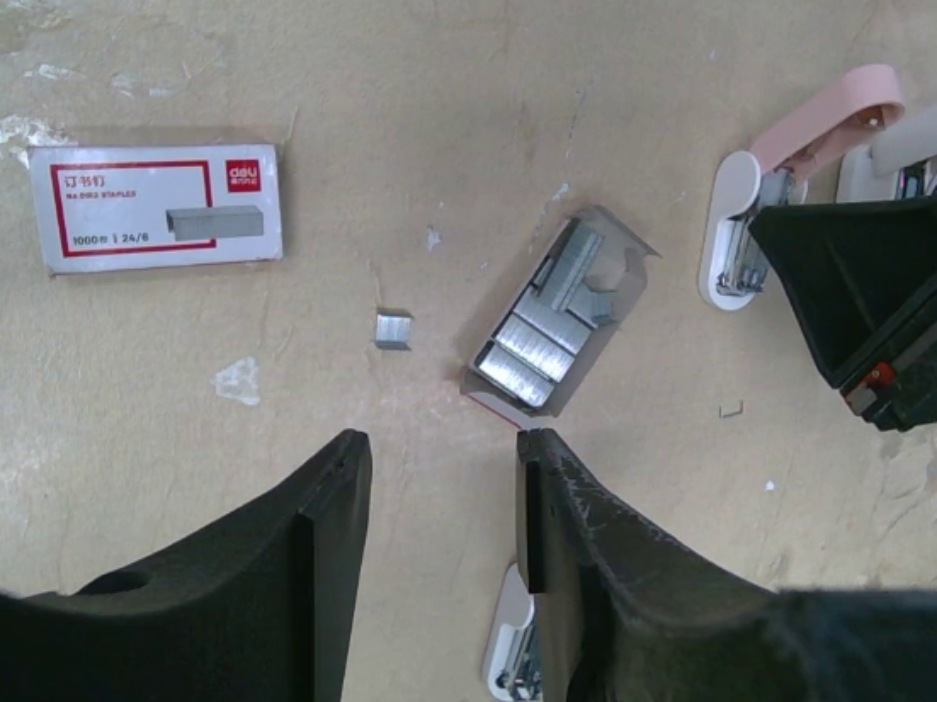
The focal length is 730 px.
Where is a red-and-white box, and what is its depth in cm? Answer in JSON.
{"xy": [141, 208], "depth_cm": 21.7}
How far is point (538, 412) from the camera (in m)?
0.29
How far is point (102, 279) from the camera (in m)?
0.23
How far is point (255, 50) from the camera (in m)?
0.23
